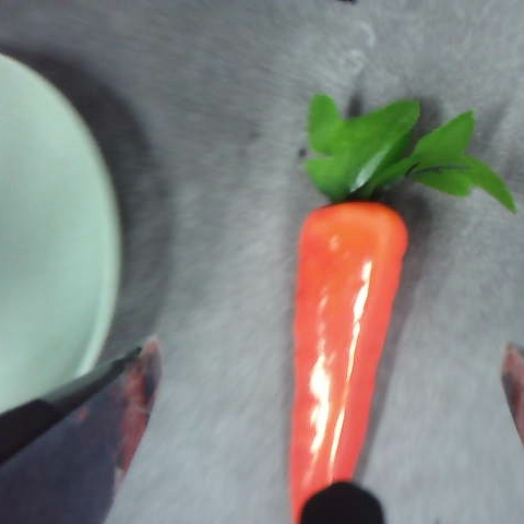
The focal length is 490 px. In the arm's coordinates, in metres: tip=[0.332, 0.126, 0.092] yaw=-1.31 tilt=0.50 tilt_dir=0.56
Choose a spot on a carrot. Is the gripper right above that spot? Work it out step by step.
Carrot: at (343, 294)
Spot straight below the gripper: (353, 344)
Offset right in the picture ≈ -0.003 m
Offset up in the picture ≈ 0.018 m
Picture right, in the arm's axes = (cos(yaw), sin(yaw)) = (cos(-1.31), sin(-1.31)) = (0.258, -0.966)
Picture up, in the arm's axes = (-sin(yaw), cos(yaw)) = (0.966, 0.258)
Move = offset right × picture right + offset up × picture up = -0.003 × (0.258, -0.966) + 0.018 × (0.966, 0.258) = (0.017, 0.008) m
Goal = tip + move = (0.332, 0.126) + (0.017, 0.008) = (0.349, 0.134) m
Distance to move = √(0.017² + 0.008²) = 0.019 m
Lined up (within 0.02 m)? 0.019 < 0.02, so yes
